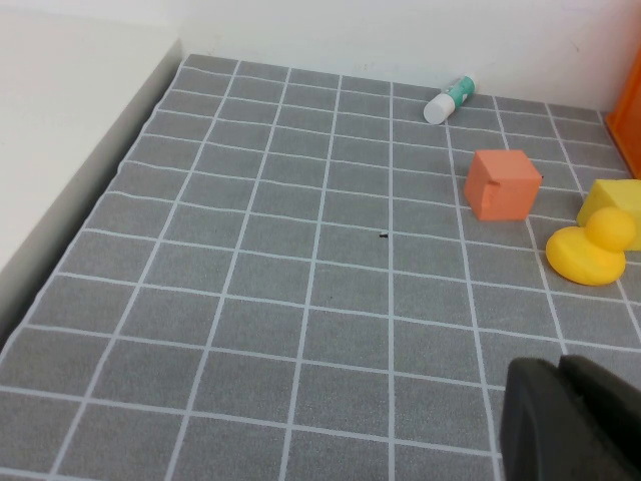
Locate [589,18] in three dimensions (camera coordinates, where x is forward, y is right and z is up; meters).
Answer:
(0.525, 0.235, 0.199)

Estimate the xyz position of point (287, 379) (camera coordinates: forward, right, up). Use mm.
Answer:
(307, -15, -66)

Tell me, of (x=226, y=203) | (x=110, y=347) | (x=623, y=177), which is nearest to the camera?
(x=110, y=347)

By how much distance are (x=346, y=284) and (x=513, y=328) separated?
9.9cm

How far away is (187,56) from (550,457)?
56.6 cm

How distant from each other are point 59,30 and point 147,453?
1.462ft

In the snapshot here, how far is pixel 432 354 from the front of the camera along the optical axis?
1.076 feet

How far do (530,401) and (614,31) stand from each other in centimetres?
53.5

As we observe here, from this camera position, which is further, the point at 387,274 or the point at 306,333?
the point at 387,274

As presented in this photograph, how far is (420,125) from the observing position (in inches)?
20.48

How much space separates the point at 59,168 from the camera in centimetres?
40.5

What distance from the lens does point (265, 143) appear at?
0.48 meters

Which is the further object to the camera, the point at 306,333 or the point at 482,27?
the point at 482,27

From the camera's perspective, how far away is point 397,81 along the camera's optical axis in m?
0.58

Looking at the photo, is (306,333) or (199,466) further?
(306,333)

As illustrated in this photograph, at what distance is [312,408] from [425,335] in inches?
3.20

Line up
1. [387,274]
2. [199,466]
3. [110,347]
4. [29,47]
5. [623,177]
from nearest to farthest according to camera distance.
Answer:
[199,466] < [110,347] < [387,274] < [623,177] < [29,47]

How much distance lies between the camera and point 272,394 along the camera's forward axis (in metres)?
0.30

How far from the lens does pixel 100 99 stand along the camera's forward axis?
1.567ft

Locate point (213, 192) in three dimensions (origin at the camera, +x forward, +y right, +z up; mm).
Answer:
(421, -72, 39)

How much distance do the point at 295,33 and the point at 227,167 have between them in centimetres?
18.8

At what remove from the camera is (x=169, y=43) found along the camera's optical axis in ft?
1.85

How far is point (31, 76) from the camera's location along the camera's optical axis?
495 millimetres
